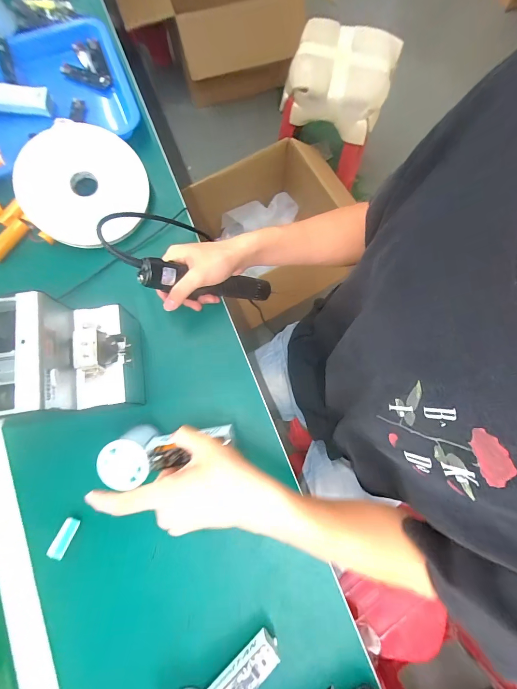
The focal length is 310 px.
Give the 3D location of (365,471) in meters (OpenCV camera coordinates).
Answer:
(0.145, 0.172, 0.429)

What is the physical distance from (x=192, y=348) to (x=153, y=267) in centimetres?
12.8

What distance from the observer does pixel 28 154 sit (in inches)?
17.62

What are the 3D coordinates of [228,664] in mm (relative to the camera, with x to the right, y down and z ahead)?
(-35, 376, 375)

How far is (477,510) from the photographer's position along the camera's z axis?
238 millimetres

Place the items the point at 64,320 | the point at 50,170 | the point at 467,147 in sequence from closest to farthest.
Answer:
the point at 467,147, the point at 64,320, the point at 50,170

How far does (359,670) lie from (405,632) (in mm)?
384

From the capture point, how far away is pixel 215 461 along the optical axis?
12.52 inches

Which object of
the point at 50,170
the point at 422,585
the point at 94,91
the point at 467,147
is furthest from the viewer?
the point at 94,91

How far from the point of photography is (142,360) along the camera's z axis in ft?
1.460

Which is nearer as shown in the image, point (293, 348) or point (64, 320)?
point (64, 320)

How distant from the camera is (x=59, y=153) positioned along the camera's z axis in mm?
454

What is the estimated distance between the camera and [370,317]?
33.1cm

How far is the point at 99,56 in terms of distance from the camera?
54.0cm

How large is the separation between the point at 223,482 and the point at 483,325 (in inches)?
10.17

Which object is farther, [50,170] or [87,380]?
[50,170]

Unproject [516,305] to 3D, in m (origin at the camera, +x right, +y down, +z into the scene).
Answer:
(0.148, -0.023, 0.181)

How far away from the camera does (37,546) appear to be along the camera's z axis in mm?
404

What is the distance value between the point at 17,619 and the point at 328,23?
1527 millimetres

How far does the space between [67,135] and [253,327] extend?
65.8 centimetres

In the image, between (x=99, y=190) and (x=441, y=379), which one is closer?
(x=441, y=379)

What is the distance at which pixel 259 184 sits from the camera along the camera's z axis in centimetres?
112.3

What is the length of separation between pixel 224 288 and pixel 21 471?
0.366m
